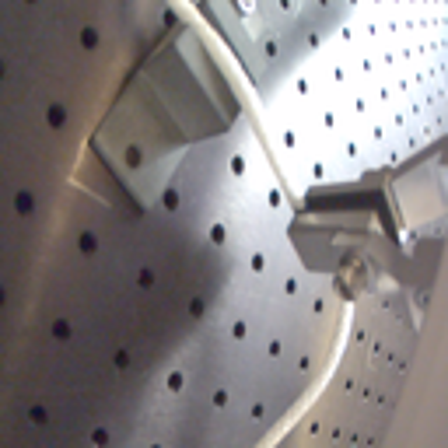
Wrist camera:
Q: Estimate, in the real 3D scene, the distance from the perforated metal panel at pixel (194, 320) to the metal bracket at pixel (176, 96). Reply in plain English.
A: Around 6.6 cm.
